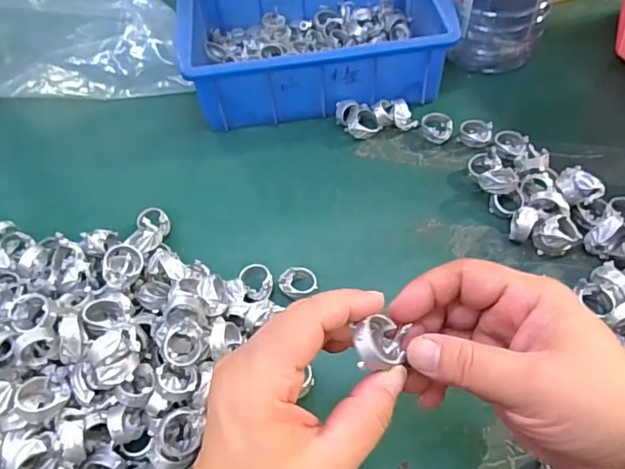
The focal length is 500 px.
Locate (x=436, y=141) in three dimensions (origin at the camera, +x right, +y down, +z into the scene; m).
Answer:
(0.109, -0.082, 0.445)

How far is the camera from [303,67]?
0.433m

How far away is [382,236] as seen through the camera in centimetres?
39.3

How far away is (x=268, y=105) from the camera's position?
1.510 ft

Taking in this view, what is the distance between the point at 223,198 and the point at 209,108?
0.090m

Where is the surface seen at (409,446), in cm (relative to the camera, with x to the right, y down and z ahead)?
(5.8, 12.7, 29.6)

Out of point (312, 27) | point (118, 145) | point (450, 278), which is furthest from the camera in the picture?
point (312, 27)

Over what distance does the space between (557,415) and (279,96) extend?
0.349m

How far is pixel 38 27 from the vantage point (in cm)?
55.1

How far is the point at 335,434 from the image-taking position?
20.4cm

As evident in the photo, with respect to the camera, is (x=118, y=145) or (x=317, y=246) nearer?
(x=317, y=246)

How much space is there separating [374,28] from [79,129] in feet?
1.061

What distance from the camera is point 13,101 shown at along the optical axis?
532 millimetres

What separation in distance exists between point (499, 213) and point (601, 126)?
0.487ft

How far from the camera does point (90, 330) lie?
0.312 meters

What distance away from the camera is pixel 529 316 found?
217 mm

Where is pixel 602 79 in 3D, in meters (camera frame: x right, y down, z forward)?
(0.280, -0.149, 0.490)

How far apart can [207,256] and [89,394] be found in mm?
137

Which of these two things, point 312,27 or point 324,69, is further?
point 312,27

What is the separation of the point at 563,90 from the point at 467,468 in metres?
0.370

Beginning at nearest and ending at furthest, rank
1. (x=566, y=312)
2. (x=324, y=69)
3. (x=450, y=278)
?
(x=566, y=312) < (x=450, y=278) < (x=324, y=69)

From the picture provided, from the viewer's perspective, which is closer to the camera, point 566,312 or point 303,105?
point 566,312

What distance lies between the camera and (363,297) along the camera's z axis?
0.721 ft
